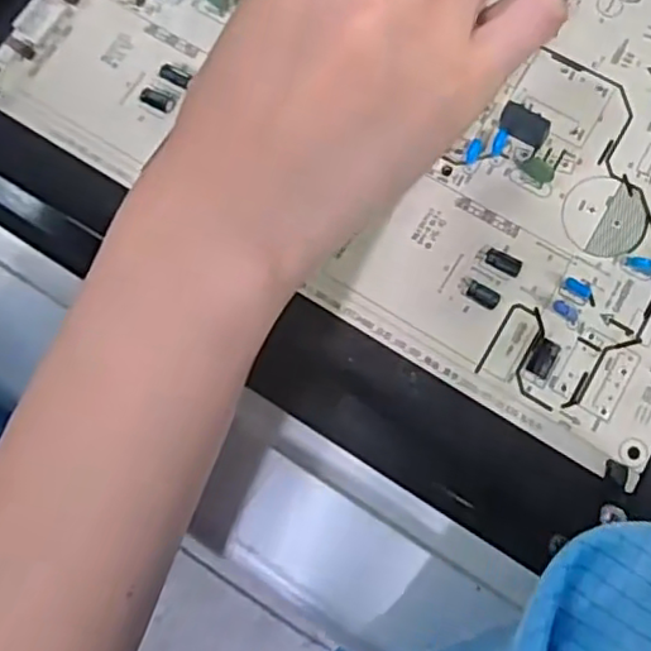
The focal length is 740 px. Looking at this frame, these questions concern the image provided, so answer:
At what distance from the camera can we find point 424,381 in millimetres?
258

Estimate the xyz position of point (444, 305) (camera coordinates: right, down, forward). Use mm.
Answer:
(43, -7, 260)

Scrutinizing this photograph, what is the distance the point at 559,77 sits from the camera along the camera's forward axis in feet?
0.854

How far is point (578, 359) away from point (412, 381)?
0.188 ft

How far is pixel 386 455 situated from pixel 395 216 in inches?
3.25

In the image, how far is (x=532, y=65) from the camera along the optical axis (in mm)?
263

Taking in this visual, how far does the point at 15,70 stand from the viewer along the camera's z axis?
0.303 m

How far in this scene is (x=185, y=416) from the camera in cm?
19.1

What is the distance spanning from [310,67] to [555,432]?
145 millimetres

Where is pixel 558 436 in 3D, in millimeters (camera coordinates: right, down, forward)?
(78, 37, 246)

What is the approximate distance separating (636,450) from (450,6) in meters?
0.156

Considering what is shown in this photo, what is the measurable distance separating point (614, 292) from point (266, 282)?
0.132m

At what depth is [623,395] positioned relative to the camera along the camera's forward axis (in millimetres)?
244

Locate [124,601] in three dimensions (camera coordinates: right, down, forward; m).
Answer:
(-0.044, 0.061, 0.195)

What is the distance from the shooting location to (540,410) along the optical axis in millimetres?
249

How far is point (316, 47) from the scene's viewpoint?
0.599 feet

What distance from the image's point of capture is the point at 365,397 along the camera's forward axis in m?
0.261
